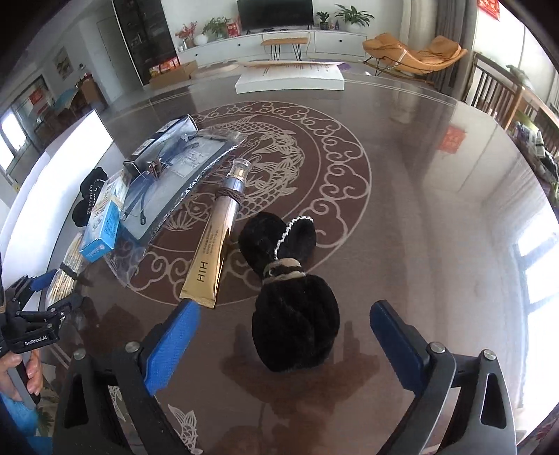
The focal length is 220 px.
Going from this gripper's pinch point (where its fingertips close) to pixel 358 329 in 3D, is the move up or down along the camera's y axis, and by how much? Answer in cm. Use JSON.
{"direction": "down", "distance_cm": 2.8}

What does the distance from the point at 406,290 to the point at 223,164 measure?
0.757ft

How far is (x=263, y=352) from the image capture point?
0.385ft

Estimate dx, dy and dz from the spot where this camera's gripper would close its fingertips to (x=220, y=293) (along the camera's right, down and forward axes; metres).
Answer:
(-0.051, 0.005, 0.035)

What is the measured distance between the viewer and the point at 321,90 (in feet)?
1.055

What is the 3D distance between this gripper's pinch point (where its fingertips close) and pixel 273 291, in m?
0.011

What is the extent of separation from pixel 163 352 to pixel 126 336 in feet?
0.429

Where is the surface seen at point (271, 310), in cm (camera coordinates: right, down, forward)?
(-0.7, 4.0, 11.9)

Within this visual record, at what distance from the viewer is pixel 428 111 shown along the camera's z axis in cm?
28.4

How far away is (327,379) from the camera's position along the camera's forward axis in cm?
12.6

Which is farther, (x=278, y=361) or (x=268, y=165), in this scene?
(x=268, y=165)

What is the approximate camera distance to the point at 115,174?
0.749 ft

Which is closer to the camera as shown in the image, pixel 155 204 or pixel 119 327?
pixel 119 327

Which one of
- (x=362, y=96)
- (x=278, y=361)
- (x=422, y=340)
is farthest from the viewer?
(x=362, y=96)

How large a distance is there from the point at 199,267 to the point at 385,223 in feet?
0.544

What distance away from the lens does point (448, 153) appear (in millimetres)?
226

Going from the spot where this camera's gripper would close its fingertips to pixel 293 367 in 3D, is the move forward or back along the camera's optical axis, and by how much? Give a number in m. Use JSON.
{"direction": "back", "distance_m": 0.021}

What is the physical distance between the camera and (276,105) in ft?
0.982

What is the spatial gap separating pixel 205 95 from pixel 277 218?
40.1 cm

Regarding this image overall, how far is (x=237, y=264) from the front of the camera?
17.5 cm

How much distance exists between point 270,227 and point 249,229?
1.4 cm

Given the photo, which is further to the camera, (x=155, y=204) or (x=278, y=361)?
(x=155, y=204)

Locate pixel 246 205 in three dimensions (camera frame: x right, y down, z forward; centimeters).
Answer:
(-3.5, -3.4, 20.3)

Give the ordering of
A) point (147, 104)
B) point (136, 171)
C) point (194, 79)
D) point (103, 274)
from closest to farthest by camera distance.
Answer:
point (103, 274)
point (136, 171)
point (147, 104)
point (194, 79)

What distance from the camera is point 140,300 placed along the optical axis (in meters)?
0.165

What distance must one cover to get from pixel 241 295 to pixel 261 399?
0.269 feet

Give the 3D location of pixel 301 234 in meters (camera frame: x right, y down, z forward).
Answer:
(0.012, -0.004, 0.144)
